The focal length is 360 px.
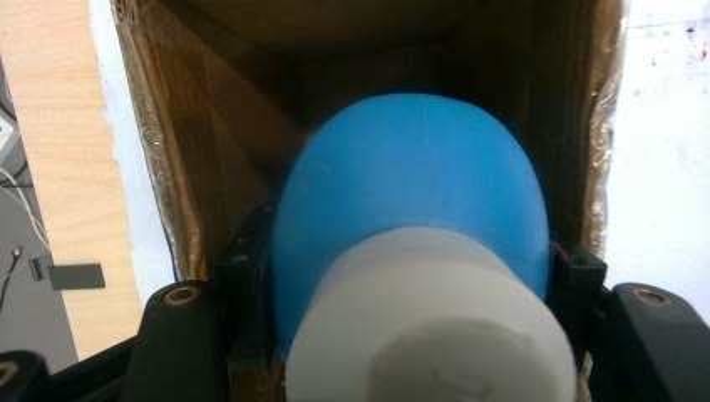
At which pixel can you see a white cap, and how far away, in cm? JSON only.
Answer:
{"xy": [431, 327], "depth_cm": 4.7}

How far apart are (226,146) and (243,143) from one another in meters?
0.015

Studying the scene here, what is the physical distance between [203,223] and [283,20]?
0.273ft

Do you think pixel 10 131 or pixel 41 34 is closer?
pixel 41 34

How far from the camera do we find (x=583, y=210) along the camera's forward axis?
0.081 metres

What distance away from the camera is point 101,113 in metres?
0.268

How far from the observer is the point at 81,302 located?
0.309 meters

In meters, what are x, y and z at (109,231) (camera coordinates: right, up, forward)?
(-0.198, -0.024, 0.291)

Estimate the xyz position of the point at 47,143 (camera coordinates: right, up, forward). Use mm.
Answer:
(-237, 45, 278)

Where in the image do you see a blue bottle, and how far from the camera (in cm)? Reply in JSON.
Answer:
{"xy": [411, 218], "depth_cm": 6.9}

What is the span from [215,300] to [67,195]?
0.299 m

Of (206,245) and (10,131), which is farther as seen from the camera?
(10,131)

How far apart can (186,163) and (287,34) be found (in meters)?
0.084

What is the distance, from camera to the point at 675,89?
0.743ft

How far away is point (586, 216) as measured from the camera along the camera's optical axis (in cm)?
8.0

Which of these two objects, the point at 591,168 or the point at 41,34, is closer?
the point at 591,168

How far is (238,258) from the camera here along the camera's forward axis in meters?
0.073

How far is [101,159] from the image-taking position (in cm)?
27.7

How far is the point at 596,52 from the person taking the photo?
7.4cm
